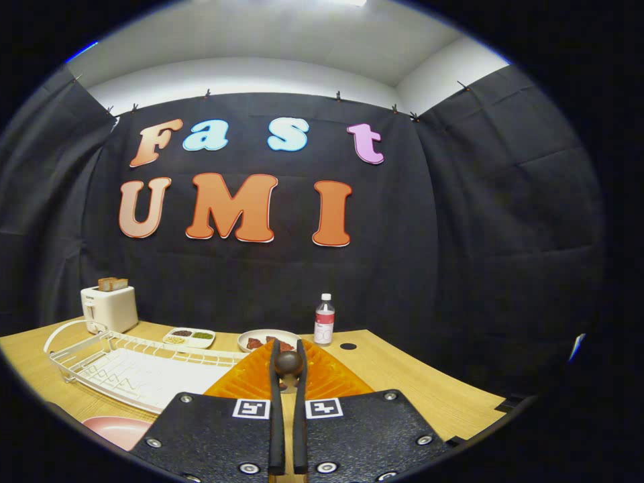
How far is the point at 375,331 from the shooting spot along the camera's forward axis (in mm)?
842

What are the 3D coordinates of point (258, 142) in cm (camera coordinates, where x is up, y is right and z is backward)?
(50.4, -25.9, -84.6)

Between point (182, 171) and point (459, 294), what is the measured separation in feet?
4.335

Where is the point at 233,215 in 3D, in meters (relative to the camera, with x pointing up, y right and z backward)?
(0.119, -0.331, -0.782)

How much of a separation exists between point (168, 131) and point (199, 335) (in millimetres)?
1065

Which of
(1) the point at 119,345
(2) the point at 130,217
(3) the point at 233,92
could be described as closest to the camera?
(1) the point at 119,345

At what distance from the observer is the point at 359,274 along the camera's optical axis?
0.863 metres

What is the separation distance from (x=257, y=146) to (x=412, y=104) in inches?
42.08

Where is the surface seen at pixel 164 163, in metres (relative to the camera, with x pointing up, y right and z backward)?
(0.419, -0.679, -0.736)

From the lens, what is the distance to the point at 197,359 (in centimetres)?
38.5

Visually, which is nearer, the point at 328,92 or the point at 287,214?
the point at 287,214

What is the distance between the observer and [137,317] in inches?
20.61

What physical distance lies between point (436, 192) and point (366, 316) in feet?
2.378

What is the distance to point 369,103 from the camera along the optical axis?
1052 millimetres

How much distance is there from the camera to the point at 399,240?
903 mm

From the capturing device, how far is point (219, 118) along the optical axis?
2.691 feet

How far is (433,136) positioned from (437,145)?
69 mm

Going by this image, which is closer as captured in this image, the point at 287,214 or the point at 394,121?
the point at 287,214

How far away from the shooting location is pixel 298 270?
813 mm

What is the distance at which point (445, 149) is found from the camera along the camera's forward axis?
876 millimetres

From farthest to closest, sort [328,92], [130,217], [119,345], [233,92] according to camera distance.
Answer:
1. [328,92]
2. [233,92]
3. [130,217]
4. [119,345]

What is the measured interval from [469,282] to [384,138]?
2.851 ft
